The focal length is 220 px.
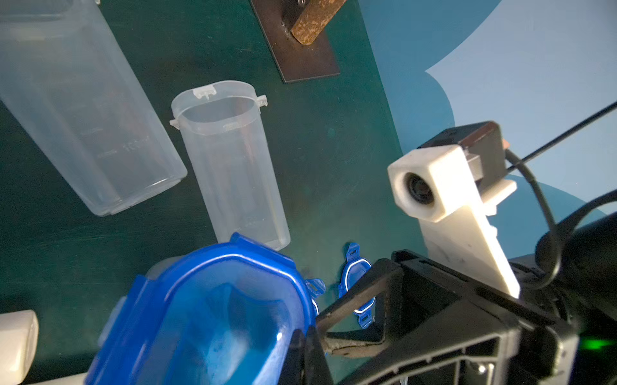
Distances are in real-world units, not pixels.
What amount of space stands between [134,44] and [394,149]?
0.463 m

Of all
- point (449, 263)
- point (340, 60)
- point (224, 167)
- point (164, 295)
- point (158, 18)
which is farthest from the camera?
point (340, 60)

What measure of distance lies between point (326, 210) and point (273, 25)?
258 mm

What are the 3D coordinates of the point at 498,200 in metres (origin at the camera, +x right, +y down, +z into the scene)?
(0.097, -0.004, 0.107)

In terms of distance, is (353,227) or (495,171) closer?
(495,171)

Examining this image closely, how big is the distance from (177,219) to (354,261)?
0.845 feet

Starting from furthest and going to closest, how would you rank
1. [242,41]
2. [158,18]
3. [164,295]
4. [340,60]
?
[340,60] > [242,41] > [158,18] > [164,295]

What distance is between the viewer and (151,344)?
76 millimetres

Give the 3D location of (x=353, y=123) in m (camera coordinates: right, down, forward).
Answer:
(0.093, -0.148, 0.402)

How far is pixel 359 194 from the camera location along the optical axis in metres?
0.389

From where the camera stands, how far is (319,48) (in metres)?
0.358

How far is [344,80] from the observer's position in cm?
39.9

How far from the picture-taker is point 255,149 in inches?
7.48

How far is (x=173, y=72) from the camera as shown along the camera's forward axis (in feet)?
0.718

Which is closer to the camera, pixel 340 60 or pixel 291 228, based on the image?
pixel 291 228

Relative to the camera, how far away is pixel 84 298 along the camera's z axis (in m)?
0.163

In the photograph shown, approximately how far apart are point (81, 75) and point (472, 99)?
0.560 metres

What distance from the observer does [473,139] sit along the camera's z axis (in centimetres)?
10.2

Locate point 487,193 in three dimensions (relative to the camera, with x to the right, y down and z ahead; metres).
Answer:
(0.092, -0.007, 0.108)

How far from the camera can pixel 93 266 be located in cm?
16.8

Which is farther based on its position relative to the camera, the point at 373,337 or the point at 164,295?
the point at 373,337

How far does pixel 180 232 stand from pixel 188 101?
11.1 cm
